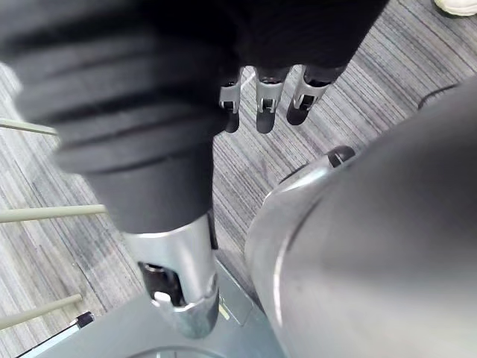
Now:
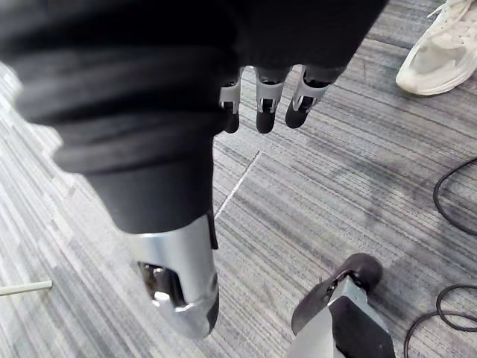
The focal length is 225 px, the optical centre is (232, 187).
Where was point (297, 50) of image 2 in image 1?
on the gripper
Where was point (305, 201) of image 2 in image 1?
hidden
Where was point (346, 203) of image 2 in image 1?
[347, 102]
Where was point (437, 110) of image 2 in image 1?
[451, 33]
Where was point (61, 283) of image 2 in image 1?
hidden
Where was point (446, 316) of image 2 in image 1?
hidden
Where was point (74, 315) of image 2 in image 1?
hidden
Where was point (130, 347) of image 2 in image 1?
hidden
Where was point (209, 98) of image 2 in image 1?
on the gripper
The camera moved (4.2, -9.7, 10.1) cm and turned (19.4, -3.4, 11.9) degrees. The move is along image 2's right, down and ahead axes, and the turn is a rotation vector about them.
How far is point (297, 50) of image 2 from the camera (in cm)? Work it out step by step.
Same point in image 1: it moves with the camera, so can't triangulate
Depth by eye ≈ 6.4 cm
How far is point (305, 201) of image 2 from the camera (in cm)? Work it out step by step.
Same point in image 1: hidden, so can't triangulate
Depth by eye ≈ 44.8 cm
